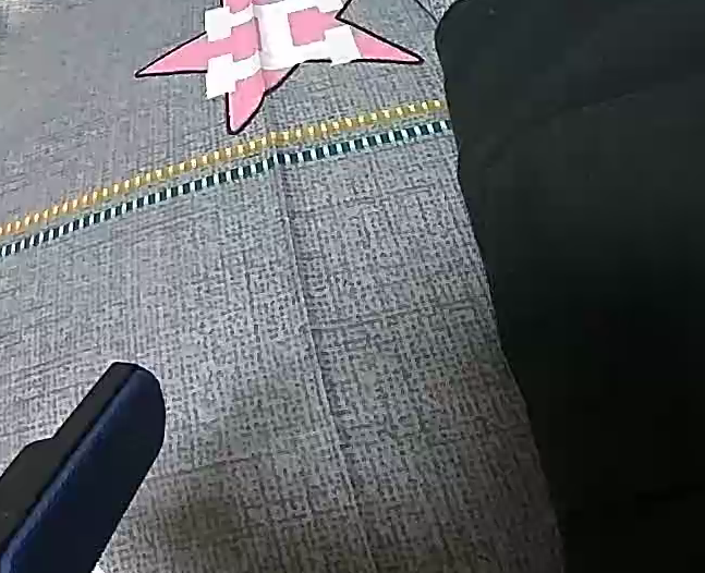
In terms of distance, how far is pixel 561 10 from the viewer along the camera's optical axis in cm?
15.5

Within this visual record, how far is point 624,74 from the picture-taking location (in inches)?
5.38

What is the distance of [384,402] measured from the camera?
0.523 ft

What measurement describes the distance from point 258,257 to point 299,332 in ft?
0.088

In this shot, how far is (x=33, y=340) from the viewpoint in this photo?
188mm

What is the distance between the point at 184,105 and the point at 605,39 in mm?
147

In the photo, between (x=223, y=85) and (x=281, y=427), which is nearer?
(x=281, y=427)

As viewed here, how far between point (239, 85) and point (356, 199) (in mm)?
71

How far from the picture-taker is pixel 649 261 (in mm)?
125

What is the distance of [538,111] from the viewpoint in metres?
0.148

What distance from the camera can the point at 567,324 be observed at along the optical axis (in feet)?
0.434

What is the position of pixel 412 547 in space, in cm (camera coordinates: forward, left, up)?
(14.2, -1.2, -5.9)

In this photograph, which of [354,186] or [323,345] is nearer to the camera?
[323,345]

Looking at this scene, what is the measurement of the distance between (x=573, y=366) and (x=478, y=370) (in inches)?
1.27

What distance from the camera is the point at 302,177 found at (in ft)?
0.651

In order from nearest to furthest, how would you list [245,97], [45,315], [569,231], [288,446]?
1. [569,231]
2. [288,446]
3. [45,315]
4. [245,97]

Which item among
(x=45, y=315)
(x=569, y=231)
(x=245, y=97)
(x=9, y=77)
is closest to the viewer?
(x=569, y=231)

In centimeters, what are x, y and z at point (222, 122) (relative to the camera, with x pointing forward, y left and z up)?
(21.7, 4.4, 5.4)

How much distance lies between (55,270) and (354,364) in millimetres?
104

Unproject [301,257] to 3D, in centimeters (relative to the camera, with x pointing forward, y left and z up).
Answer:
(18.4, 1.4, 0.8)

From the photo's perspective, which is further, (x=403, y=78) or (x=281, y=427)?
(x=403, y=78)

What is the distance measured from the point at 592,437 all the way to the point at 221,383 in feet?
0.301

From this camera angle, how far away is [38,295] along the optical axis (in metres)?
0.196
